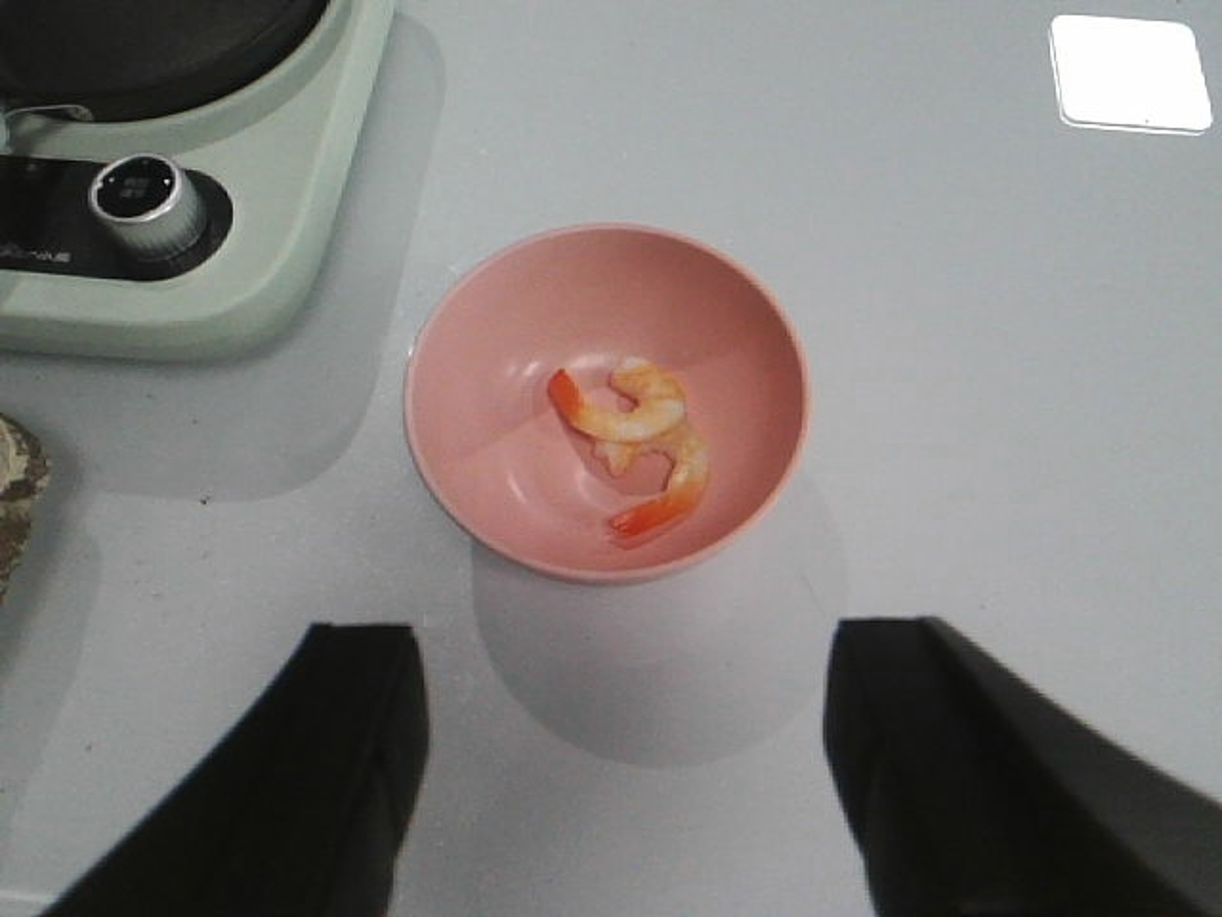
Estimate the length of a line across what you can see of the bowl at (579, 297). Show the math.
Physical span ≈ 13.3 cm
Edges: (405, 403), (808, 403)
Apparent span = 808 - 405 = 403 px
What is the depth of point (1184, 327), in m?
0.387
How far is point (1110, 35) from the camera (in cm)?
46.2
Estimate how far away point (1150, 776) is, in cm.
7.9
